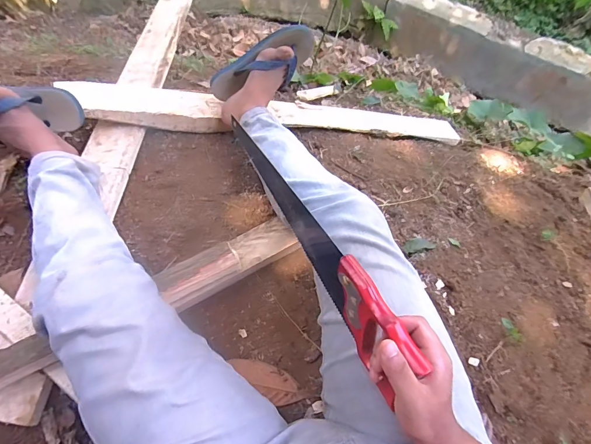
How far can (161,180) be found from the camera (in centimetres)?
74.2

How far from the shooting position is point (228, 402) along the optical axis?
1.330 feet

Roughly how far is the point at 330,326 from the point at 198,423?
0.613 ft

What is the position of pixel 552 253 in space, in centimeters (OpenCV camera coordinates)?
(52.3, 6.5, 75.1)

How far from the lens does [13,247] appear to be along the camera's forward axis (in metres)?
0.69

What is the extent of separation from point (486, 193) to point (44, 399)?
0.91m

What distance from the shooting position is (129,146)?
769 millimetres

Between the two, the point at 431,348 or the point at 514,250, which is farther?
the point at 514,250

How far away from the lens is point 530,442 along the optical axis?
53.9 cm

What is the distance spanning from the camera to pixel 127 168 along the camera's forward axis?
2.440 feet

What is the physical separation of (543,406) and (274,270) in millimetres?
465

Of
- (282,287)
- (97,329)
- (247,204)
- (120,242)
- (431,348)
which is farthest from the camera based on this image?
(247,204)

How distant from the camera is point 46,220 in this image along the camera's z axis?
554 mm

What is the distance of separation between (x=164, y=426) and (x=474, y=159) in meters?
0.96

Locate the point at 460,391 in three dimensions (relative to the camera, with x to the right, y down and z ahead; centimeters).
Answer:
(18.7, 19.2, 41.9)

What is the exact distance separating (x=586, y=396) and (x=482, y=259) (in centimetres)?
25.9

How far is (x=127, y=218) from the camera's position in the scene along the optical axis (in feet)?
2.28

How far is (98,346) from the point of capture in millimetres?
396

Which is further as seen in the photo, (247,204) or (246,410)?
(247,204)

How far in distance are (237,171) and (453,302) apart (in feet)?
1.61

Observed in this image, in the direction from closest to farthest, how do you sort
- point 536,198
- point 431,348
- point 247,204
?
1. point 431,348
2. point 247,204
3. point 536,198

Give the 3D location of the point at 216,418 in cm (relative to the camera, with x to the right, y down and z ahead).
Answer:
(-8.3, 20.6, 38.9)

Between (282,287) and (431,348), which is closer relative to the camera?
(431,348)
